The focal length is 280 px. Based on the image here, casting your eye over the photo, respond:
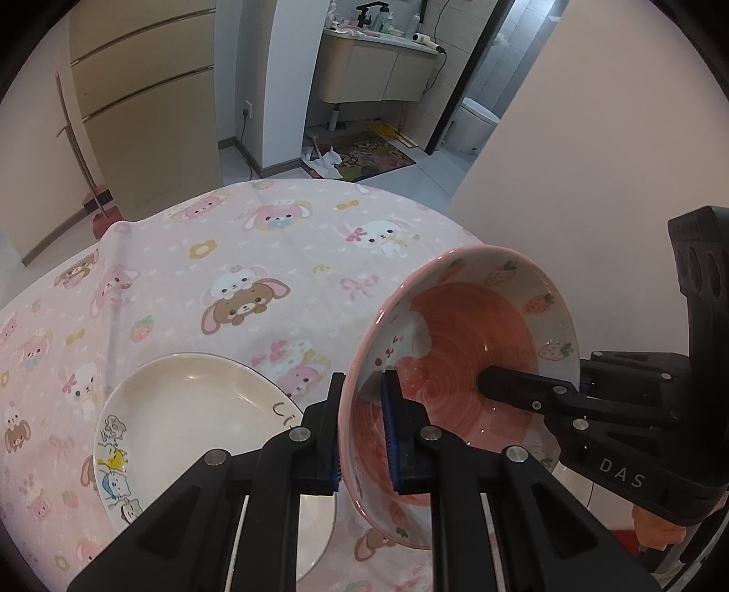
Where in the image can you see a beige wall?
(592, 160)

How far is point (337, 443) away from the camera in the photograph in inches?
3.04

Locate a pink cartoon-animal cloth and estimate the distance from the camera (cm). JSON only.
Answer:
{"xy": [255, 255], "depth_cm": 29.5}

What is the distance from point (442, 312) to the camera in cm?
13.4

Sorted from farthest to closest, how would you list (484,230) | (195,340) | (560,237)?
1. (484,230)
2. (560,237)
3. (195,340)

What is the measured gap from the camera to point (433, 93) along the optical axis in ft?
4.835

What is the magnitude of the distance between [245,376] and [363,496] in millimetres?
139

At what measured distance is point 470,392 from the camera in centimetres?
14.3

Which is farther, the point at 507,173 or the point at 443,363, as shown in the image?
the point at 507,173

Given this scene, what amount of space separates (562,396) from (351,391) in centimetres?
9.1

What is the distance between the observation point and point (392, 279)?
32.3 centimetres

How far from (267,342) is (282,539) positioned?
0.227 meters

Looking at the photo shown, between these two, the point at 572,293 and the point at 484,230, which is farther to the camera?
the point at 484,230

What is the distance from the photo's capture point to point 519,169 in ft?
1.305

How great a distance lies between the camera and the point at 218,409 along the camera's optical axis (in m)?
0.197

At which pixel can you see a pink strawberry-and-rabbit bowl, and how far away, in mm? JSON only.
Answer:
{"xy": [460, 346], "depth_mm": 142}

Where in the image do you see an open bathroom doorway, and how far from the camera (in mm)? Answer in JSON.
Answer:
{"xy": [486, 95], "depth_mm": 2202}

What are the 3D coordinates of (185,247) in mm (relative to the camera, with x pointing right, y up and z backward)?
(-211, 70, -276)

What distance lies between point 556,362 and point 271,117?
141.7cm

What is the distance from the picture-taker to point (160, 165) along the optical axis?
2.601 ft

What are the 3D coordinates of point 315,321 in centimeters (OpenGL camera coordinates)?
(-4.9, -1.4, -27.6)
